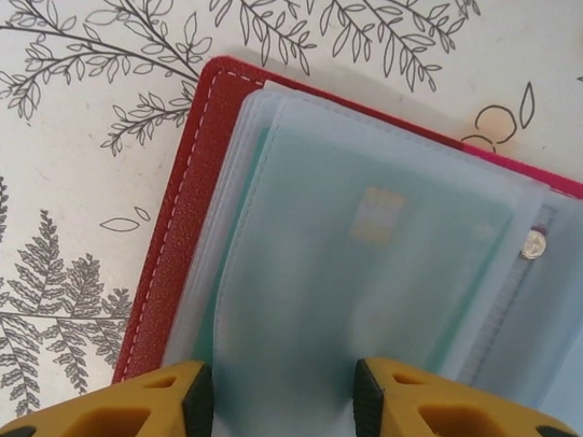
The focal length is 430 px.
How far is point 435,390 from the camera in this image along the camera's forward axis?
0.244ft

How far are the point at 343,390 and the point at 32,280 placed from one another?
8.0 centimetres

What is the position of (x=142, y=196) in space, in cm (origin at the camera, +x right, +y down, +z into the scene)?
(-3.5, -0.5, 10.0)

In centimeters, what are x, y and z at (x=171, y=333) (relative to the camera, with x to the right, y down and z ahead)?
(-2.8, 2.6, 9.6)

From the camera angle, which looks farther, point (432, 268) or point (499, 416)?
point (432, 268)

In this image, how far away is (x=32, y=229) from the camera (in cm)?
10.1

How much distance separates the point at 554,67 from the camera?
9.3cm

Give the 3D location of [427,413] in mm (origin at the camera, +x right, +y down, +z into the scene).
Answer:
(23, 33, 70)

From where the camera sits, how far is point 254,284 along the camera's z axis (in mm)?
87

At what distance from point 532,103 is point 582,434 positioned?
0.257ft

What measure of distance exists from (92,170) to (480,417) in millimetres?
94

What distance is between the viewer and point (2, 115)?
9.7 centimetres

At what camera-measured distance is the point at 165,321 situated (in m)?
0.098

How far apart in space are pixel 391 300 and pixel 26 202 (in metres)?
0.088

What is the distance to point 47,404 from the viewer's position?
4.29 inches

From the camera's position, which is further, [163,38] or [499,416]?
[163,38]

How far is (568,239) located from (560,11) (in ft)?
0.160

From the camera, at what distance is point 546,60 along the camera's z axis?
0.304 feet

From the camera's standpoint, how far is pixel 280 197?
3.28 inches

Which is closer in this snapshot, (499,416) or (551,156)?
(499,416)

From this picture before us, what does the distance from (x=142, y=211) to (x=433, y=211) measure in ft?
0.215
